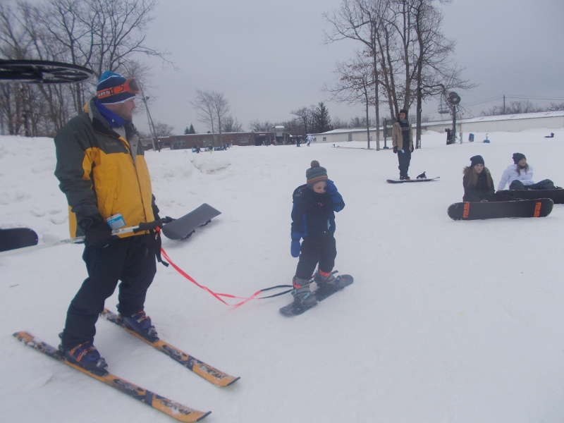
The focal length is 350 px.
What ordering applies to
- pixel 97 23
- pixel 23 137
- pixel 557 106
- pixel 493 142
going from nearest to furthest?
pixel 23 137, pixel 97 23, pixel 493 142, pixel 557 106

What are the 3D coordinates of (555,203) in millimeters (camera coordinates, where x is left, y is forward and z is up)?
(-5125, 6500, 152)

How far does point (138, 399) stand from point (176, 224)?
3816 mm

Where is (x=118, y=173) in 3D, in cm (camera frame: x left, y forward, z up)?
(117, 249, 28)

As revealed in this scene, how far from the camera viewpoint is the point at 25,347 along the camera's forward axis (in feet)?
9.23

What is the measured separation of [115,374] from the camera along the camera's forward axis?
2527 millimetres

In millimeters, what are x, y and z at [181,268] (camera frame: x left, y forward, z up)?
(1373, 4746, -775)

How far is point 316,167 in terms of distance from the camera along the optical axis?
3572mm

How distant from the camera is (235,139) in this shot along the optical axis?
2844 inches

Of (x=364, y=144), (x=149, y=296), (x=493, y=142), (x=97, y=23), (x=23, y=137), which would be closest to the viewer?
(x=149, y=296)

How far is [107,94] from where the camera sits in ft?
8.31

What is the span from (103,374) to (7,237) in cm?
136

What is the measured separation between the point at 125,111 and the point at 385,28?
23073 millimetres

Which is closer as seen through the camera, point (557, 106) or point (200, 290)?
point (200, 290)

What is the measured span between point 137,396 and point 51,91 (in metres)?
23.2

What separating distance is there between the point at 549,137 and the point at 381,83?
11.8 m

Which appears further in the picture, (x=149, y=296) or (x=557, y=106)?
(x=557, y=106)

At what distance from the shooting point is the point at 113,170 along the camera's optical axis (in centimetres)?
246

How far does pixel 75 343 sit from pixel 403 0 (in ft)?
81.0

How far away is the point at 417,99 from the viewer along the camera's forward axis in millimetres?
22406

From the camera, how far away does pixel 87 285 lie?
8.11ft

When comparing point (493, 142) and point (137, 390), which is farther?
point (493, 142)

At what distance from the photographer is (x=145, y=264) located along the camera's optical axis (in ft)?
9.16
